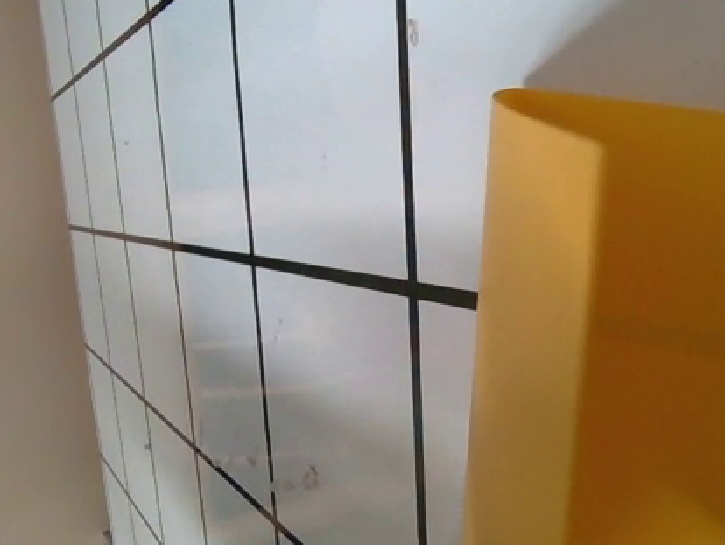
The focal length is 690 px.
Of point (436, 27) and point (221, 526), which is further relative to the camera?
point (221, 526)

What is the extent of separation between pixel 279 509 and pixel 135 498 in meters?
0.29

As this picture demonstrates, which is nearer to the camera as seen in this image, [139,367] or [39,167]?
[139,367]

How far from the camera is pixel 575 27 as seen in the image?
4.45 inches

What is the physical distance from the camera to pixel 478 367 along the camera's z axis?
137mm

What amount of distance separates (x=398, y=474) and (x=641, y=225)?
10.4 cm

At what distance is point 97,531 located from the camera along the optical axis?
2.176 ft

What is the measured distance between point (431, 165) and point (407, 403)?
58 mm

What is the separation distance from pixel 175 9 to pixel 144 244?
13.7cm

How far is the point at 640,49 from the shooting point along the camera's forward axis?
10.2 cm

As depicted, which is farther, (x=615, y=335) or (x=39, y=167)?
(x=39, y=167)

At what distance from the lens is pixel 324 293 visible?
0.20 meters

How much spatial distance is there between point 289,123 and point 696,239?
0.14 m

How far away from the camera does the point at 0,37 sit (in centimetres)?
60.2

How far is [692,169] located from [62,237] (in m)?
0.62

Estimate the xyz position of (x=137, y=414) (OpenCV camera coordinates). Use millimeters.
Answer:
(-146, 93, 459)

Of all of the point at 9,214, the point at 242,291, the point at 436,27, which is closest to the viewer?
the point at 436,27

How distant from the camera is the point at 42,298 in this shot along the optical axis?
626 millimetres

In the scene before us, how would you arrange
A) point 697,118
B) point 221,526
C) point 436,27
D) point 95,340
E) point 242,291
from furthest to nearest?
1. point 95,340
2. point 221,526
3. point 242,291
4. point 436,27
5. point 697,118

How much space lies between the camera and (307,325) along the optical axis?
21.6 centimetres

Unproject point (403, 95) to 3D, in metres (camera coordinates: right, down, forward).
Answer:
(0.009, -0.039, 0.157)

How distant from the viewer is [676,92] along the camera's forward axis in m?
0.10

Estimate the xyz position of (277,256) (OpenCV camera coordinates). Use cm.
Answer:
(-2.7, -0.5, 22.9)
